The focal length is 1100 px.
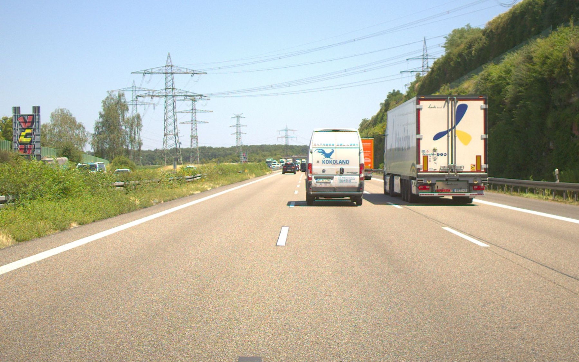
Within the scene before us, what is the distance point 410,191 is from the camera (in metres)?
45.8

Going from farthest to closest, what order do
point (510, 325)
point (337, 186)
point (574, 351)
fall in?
1. point (337, 186)
2. point (510, 325)
3. point (574, 351)

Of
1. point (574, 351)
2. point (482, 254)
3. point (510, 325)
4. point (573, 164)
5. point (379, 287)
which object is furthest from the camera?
point (573, 164)

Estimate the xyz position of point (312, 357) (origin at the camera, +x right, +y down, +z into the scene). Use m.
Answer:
(0.18, 1.37, 8.63)

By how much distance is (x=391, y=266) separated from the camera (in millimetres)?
15952

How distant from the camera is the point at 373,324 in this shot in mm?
10319

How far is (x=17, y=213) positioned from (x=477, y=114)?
19.4 m

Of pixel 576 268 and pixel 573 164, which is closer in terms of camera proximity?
pixel 576 268

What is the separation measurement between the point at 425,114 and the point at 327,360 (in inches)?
1247

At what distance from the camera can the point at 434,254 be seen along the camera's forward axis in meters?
18.2

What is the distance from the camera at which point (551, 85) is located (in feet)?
212

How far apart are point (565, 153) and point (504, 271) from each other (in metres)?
45.4

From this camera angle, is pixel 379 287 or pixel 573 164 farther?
pixel 573 164

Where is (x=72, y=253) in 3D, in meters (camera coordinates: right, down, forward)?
(-3.57, 1.18, 18.13)

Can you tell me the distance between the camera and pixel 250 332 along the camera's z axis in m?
9.80

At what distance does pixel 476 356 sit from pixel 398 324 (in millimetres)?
1786

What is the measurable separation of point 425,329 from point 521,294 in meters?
3.09

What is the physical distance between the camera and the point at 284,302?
11.9m

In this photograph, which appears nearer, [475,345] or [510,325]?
[475,345]

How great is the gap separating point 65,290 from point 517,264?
7037mm

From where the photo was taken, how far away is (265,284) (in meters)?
13.6

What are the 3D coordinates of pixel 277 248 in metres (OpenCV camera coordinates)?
(-0.20, 1.17, 19.29)

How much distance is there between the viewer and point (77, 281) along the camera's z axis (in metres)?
14.0
